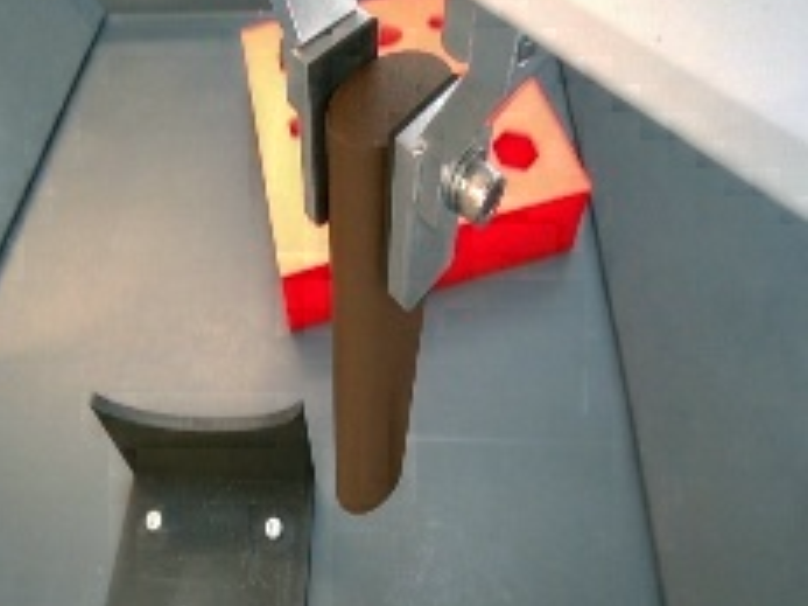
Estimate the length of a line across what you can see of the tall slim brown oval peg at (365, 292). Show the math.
True size: about 15.2 cm
Opposite edges: (342, 504), (392, 58)
Size in pixels = sqrt((392 - 342)^2 + (504 - 58)^2) = 449 px
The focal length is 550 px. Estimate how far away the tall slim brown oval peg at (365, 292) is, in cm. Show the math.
Distance = focal length * true size / size in pixels = 550 * 15.2 / 449 = 18.6 cm
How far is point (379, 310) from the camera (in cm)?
16.2
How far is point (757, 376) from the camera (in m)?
0.30
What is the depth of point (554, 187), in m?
0.39
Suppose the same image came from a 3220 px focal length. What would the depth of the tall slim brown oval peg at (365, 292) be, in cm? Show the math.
Distance = focal length * true size / size in pixels = 3220 * 15.2 / 449 = 109.0 cm
